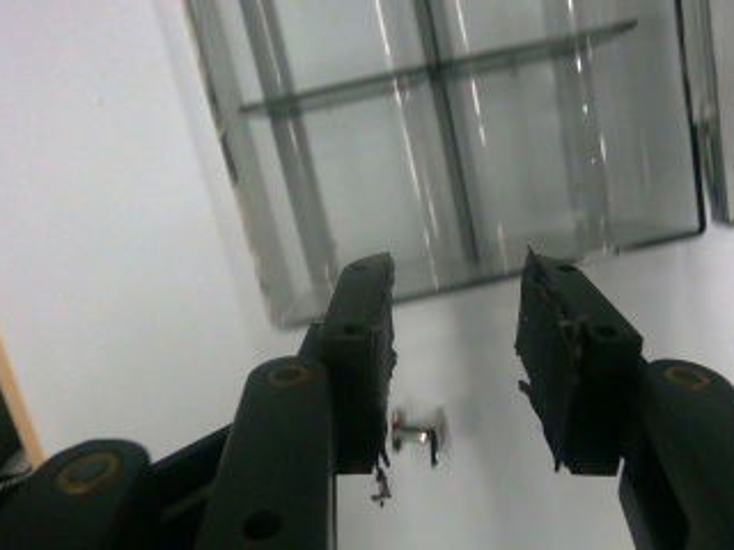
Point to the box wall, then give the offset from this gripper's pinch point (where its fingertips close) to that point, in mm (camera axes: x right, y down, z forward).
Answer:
(269, 241), offset (-52, -18, 67)

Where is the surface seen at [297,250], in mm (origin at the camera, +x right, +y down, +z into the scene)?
(-24, -9, 178)

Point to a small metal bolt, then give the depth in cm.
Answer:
(420, 434), 19.0 cm

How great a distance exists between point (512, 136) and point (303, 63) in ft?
0.243

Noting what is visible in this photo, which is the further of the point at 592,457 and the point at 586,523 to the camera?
the point at 586,523

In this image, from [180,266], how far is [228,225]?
0.075ft

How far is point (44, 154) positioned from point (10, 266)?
0.136 ft

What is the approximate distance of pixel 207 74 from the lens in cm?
16.7

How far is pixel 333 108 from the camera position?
16.8 centimetres

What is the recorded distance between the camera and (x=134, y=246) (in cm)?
18.0

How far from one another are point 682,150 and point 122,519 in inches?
7.54

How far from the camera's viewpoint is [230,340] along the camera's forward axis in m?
0.186

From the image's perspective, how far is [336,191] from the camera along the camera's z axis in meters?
0.173

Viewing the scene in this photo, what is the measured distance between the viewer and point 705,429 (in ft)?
0.187

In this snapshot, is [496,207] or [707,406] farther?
[496,207]

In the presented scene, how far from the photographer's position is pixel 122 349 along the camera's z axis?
18.8 cm

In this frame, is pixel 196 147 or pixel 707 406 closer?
pixel 707 406

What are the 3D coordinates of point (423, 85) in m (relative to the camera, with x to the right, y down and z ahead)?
(0.019, -0.063, 0.166)

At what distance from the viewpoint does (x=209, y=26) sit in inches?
6.44
